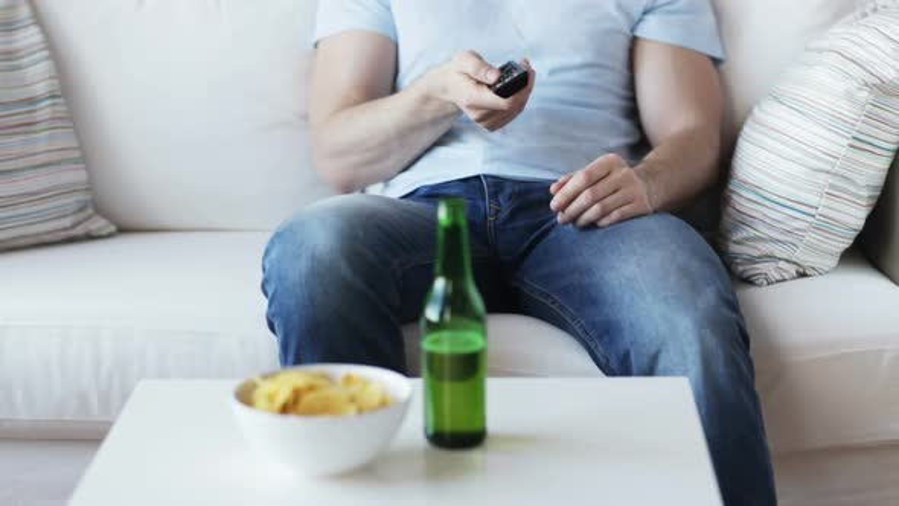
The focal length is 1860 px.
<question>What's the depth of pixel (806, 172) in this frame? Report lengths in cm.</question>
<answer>244 centimeters</answer>
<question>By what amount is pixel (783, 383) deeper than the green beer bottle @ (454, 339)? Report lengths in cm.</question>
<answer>54 centimeters</answer>
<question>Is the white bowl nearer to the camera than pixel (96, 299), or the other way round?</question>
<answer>the white bowl</answer>
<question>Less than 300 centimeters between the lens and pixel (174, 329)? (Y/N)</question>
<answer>Y</answer>
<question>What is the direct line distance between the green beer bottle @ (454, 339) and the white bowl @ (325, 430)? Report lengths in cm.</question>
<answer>16 centimeters</answer>
